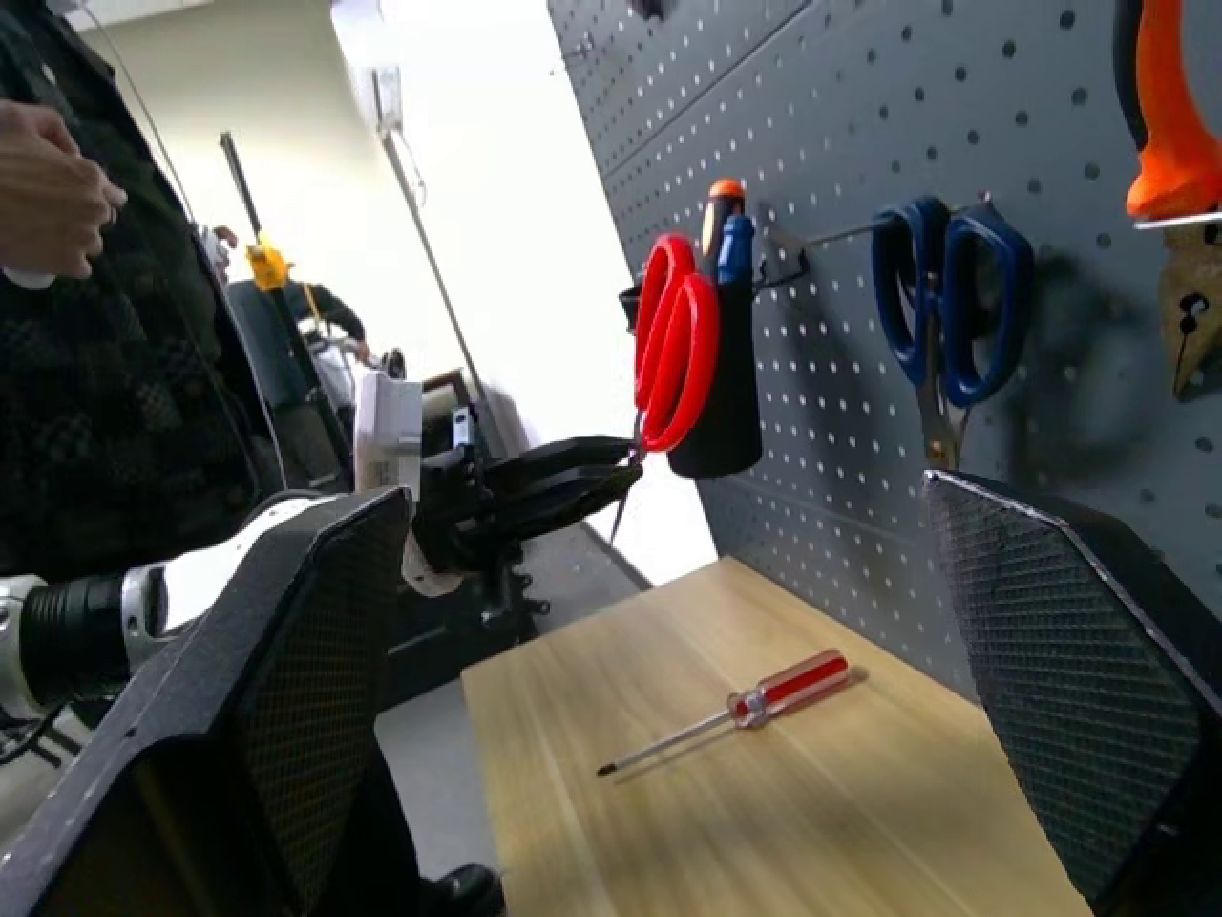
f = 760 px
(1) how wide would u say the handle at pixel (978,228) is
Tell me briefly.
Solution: Approximately 0.032 m.
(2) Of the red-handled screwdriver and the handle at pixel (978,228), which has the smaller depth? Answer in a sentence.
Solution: I'd say the handle.
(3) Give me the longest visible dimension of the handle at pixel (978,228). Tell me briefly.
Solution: About 0.072 m.
